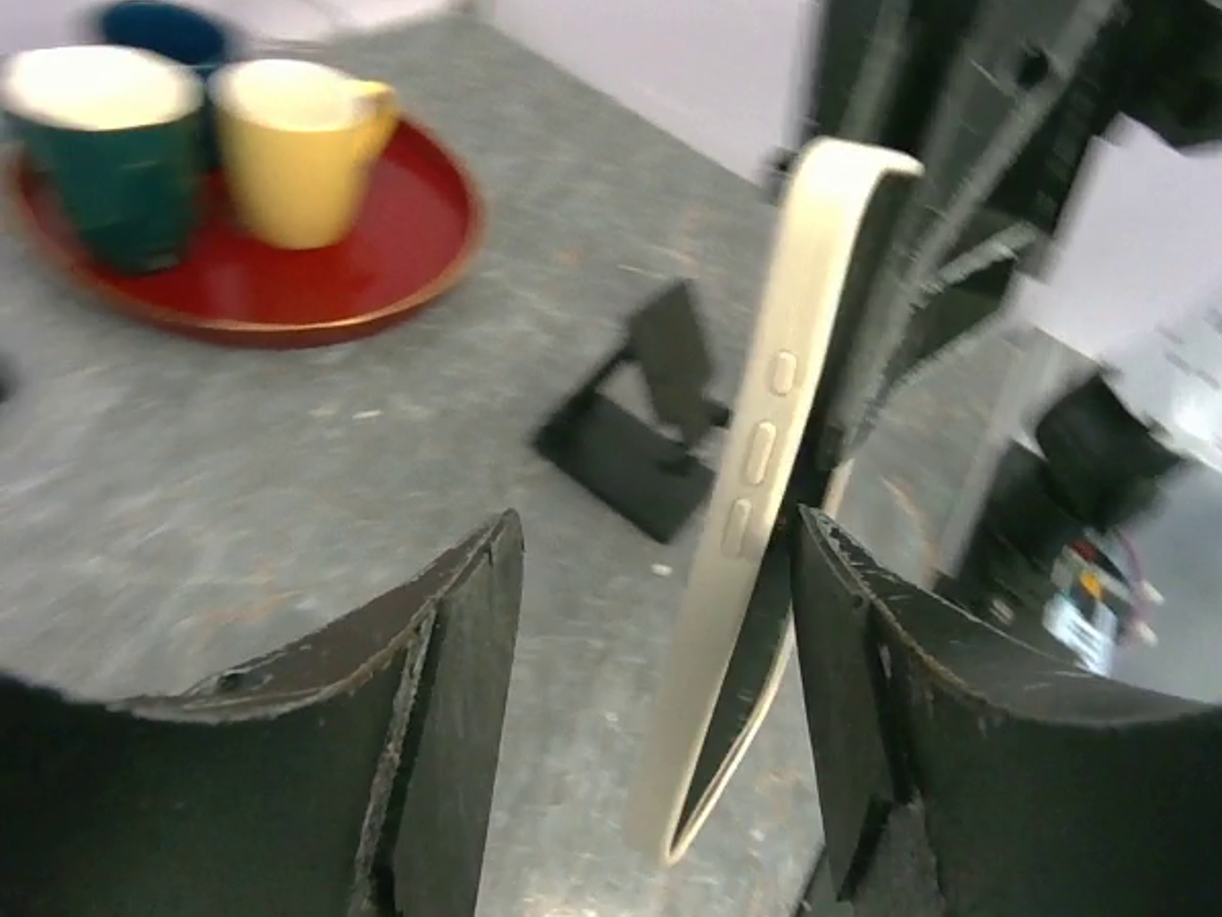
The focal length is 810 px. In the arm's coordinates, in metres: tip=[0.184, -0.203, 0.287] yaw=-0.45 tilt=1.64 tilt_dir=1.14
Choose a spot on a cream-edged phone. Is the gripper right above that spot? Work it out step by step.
Cream-edged phone: pixel (840, 175)
Spot straight below the gripper: (489, 901)
Offset right in the picture ≈ 0.010 m
Offset up in the picture ≈ 0.020 m
Picture right, in the arm's axes = (cos(yaw), sin(yaw)) = (cos(-0.45), sin(-0.45)) = (0.900, -0.435)
Picture up, in the arm's axes = (-sin(yaw), cos(yaw)) = (0.435, 0.900)
Move = offset right * picture right + offset up * picture up = 0.010 * (0.900, -0.435) + 0.020 * (0.435, 0.900) = (0.018, 0.014) m
New position = tip + move = (0.184, -0.203) + (0.018, 0.014) = (0.202, -0.189) m
Length of the move = sqrt(0.018^2 + 0.014^2) = 0.023 m
Lined up (within 0.02 m)? 0.023 >= 0.02, so no
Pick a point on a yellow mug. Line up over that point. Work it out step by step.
Yellow mug: pixel (308, 129)
Spot straight below the gripper: (489, 901)
Offset right in the picture ≈ -0.177 m
Offset up in the picture ≈ 0.374 m
Picture right, in the arm's axes = (cos(yaw), sin(yaw)) = (cos(-0.45), sin(-0.45)) = (0.900, -0.435)
Picture up, in the arm's axes = (-sin(yaw), cos(yaw)) = (0.435, 0.900)
Move = offset right * picture right + offset up * picture up = -0.177 * (0.900, -0.435) + 0.374 * (0.435, 0.900) = (0.003, 0.414) m
New position = tip + move = (0.184, -0.203) + (0.003, 0.414) = (0.187, 0.211) m
Length of the move = sqrt(0.003^2 + 0.414^2) = 0.414 m
Lined up before moving (within 0.02 m)? 0.414 >= 0.02, so no
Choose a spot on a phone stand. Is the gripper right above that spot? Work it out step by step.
Phone stand: pixel (647, 471)
Spot straight below the gripper: (489, 901)
Offset right in the picture ≈ 0.065 m
Offset up in the picture ≈ 0.251 m
Picture right, in the arm's axes = (cos(yaw), sin(yaw)) = (cos(-0.45), sin(-0.45)) = (0.900, -0.435)
Picture up, in the arm's axes = (-sin(yaw), cos(yaw)) = (0.435, 0.900)
Move = offset right * picture right + offset up * picture up = 0.065 * (0.900, -0.435) + 0.251 * (0.435, 0.900) = (0.168, 0.198) m
New position = tip + move = (0.184, -0.203) + (0.168, 0.198) = (0.352, -0.005) m
Length of the move = sqrt(0.168^2 + 0.198^2) = 0.260 m
Lined up (within 0.02 m)? 0.260 >= 0.02, so no
